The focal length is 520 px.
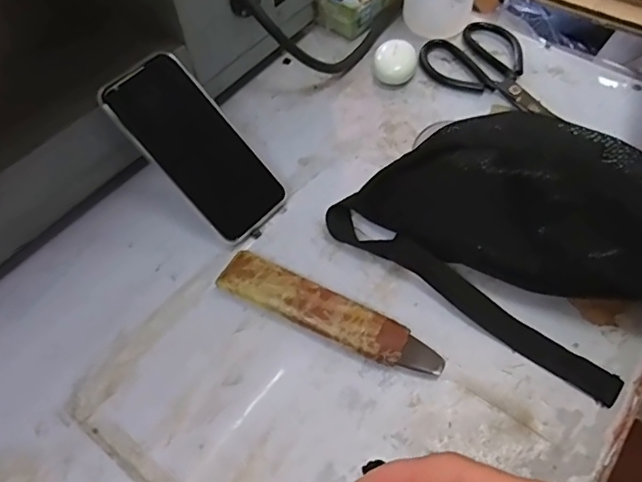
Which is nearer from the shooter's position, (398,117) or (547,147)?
(547,147)

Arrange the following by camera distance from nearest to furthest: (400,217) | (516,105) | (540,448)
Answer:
(540,448) → (400,217) → (516,105)

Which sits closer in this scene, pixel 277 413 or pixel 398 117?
pixel 277 413

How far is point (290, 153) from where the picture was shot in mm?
526

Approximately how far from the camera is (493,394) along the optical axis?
1.231 ft

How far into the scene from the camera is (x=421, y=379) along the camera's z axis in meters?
0.388

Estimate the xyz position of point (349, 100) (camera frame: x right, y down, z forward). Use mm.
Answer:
(31, -151, 565)

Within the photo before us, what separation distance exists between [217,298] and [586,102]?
434mm

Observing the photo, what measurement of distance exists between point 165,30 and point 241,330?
0.887 feet

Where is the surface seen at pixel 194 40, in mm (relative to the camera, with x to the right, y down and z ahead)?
(-115, -183, 488)

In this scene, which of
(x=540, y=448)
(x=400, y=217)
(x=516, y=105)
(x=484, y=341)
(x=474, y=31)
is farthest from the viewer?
(x=474, y=31)

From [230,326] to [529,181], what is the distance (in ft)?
0.860

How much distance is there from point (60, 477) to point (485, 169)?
0.381 m

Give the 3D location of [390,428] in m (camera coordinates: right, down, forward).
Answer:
(0.050, 0.135, 0.373)

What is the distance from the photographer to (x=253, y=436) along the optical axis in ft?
1.230

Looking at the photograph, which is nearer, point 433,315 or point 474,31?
point 433,315

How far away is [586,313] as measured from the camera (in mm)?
404

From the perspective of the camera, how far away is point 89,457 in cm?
37.7

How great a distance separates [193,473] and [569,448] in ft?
0.859

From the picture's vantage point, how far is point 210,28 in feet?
1.629

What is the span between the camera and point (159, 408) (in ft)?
1.290

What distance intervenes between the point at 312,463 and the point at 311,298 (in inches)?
4.75

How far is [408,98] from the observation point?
55.7 cm
